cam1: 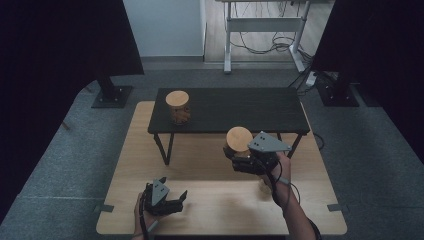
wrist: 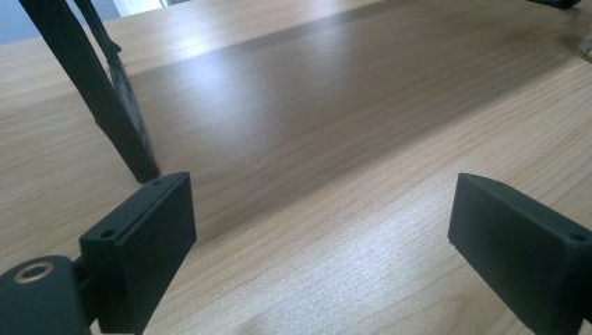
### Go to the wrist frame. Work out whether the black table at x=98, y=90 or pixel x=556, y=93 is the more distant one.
pixel x=556, y=93

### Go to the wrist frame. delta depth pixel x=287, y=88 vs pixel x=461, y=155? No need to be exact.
3 inches

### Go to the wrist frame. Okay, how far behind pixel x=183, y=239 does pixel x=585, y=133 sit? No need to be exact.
4 inches

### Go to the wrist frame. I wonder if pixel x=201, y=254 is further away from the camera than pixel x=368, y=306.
yes

